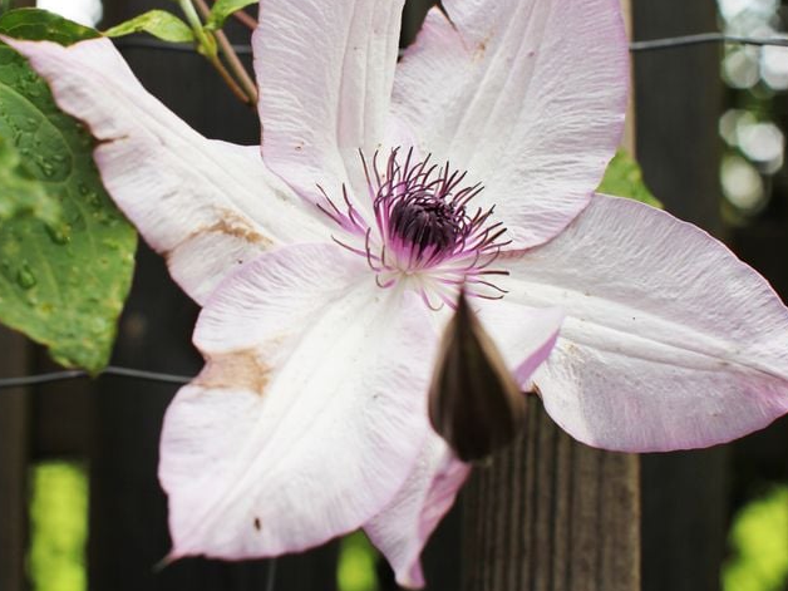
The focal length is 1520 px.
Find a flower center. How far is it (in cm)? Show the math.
Location: (424, 228)
Edge pixels: (343, 186), (502, 290)
Apparent size = √((502 − 343)² + (290 − 186)²) = 190 px
Real size ≈ 3.5 cm
Distance from the camera = focal length × real size ÷ apparent size = 1520 × 3.5 ÷ 190 = 28.0 cm
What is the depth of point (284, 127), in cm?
27.2
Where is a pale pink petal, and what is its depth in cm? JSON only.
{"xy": [523, 73], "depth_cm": 28.4}
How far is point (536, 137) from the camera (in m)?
0.282
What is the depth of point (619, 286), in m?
0.274
